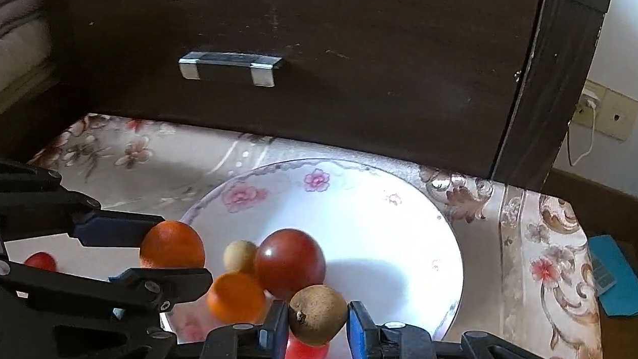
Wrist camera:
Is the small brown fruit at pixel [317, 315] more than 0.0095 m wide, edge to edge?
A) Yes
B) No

A)

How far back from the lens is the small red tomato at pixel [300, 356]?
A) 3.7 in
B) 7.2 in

B)

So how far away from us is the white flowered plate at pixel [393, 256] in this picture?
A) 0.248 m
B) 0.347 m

A)

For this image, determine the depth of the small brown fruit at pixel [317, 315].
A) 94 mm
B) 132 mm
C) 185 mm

B)

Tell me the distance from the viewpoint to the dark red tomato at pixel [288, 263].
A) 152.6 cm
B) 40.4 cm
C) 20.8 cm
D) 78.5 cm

C)

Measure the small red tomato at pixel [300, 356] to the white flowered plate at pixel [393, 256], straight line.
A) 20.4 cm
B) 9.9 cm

B)

